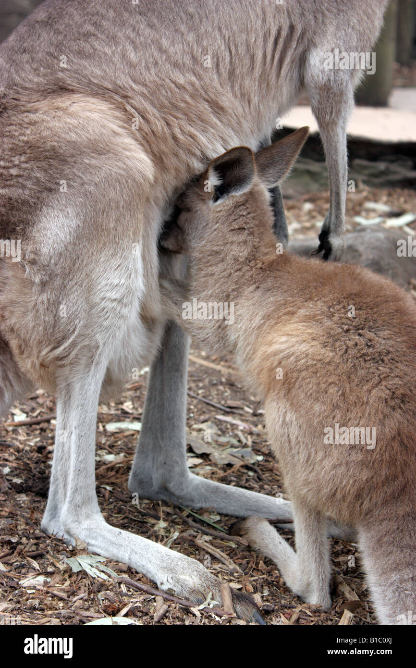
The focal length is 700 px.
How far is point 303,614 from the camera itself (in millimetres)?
2842

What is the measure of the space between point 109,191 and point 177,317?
70 cm

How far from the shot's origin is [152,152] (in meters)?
3.09

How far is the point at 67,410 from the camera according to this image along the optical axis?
2.99 metres

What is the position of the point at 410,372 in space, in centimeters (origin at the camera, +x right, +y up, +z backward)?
(77, -15, -264)

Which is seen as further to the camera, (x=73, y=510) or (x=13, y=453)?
(x=13, y=453)

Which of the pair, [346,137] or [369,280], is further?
[346,137]

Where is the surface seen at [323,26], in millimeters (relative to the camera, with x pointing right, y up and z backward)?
(557, 1486, -3367)

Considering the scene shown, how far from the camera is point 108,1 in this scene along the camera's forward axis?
3.21 m

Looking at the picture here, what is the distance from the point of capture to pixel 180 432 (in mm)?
3730

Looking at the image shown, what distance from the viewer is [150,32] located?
3.12m

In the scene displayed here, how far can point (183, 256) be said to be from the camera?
3.36 meters

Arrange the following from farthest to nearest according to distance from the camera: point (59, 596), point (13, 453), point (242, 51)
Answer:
point (13, 453) > point (242, 51) > point (59, 596)

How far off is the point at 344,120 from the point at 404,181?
5011 mm

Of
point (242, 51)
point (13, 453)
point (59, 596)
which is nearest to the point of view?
point (59, 596)

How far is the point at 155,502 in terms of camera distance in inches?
146

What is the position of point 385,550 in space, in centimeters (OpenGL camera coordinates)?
(65, -79, -255)

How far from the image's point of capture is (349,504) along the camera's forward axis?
262 centimetres

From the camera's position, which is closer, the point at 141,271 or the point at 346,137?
the point at 141,271

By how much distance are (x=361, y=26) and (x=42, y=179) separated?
1.78 m

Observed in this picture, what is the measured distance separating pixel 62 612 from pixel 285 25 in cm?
278

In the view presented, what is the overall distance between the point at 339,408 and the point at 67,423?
1156 mm

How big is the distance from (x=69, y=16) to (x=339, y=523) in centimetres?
258
